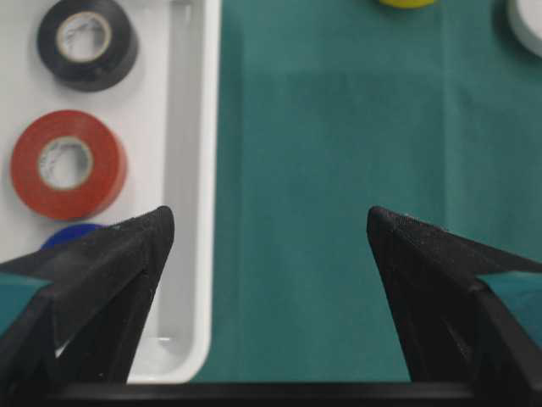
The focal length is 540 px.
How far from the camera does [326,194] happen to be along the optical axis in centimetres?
37.5

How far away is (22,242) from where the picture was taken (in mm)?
379

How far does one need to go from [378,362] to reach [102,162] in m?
0.228

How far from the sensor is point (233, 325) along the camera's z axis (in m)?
0.365

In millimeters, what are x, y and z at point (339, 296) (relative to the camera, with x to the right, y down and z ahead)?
(51, 66, 365)

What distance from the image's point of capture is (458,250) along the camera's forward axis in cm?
11.7

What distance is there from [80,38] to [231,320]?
0.232 metres

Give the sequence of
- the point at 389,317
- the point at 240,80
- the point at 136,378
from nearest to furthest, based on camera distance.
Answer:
1. the point at 136,378
2. the point at 389,317
3. the point at 240,80

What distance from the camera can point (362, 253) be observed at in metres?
0.368

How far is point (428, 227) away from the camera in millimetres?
136

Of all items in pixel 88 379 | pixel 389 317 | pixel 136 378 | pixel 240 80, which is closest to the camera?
pixel 88 379

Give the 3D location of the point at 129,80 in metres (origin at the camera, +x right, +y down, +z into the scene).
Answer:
(-0.098, -0.086, 0.393)

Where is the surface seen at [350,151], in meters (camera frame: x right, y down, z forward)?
(0.061, -0.034, 0.379)

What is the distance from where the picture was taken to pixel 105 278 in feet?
0.377

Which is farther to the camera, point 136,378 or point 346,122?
point 346,122

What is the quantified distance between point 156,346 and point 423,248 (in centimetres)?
27.8

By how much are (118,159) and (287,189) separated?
117 mm

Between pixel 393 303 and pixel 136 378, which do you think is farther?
pixel 136 378

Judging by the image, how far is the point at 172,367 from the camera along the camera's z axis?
32.6 cm

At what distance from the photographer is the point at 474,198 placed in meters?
0.370

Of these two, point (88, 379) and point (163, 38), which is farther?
point (163, 38)

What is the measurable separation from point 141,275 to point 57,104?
29.0 cm

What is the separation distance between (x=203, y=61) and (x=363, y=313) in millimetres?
197
